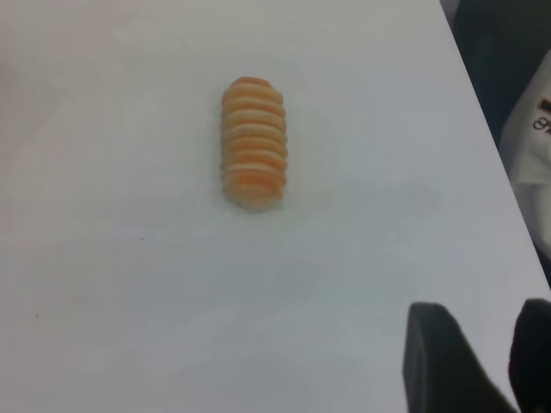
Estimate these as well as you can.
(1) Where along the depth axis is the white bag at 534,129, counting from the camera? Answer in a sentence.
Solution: The white bag at 534,129 sits about 0.651 m away.
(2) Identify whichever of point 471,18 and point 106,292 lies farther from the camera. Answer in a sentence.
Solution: I think point 471,18.
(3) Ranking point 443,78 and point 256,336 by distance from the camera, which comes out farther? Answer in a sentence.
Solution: Point 443,78, it's more distant.
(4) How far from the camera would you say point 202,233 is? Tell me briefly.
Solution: Roughly 0.473 m from the viewpoint.
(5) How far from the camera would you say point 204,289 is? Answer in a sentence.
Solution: I'd estimate 0.445 m.
